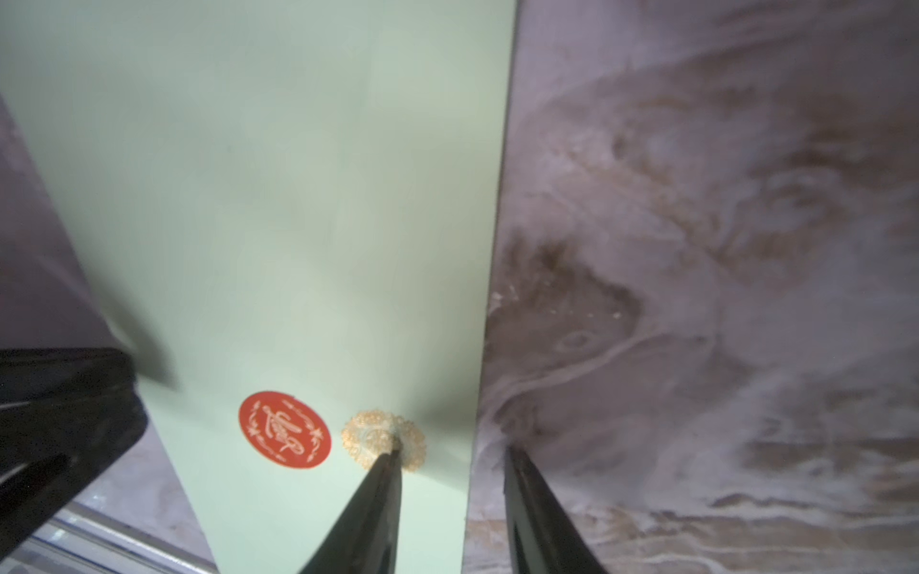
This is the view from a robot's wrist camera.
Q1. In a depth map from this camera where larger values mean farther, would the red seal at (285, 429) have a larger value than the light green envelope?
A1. yes

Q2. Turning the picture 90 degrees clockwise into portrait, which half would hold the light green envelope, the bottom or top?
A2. top

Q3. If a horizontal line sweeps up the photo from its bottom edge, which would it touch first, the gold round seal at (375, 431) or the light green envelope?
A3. the gold round seal

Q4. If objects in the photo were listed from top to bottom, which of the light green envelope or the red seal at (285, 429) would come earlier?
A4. the light green envelope

